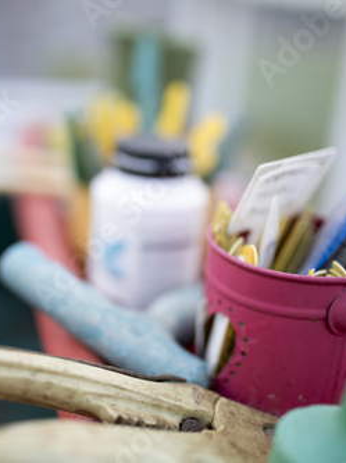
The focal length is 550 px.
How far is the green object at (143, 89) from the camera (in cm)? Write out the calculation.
Edges: (147, 33), (144, 132)
Real size ≈ 13.3 cm
Apparent size = √((147 − 144)² + (132 − 33)²) = 99 px
Depth = focal length × real size / apparent size = 550 × 13.3 / 99 = 73.9 cm
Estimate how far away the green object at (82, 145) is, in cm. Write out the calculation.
Edges: (71, 114), (88, 183)
Real size ≈ 7.8 cm
Apparent size = √((88 − 71)² + (183 − 114)²) = 71 px
Depth = focal length × real size / apparent size = 550 × 7.8 / 71 = 60.4 cm
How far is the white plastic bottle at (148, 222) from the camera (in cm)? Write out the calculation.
Edges: (142, 134), (142, 309)
Real size ≈ 15.5 cm
Apparent size = 309 − 134 = 175 px
Depth = focal length × real size / apparent size = 550 × 15.5 / 175 = 48.7 cm
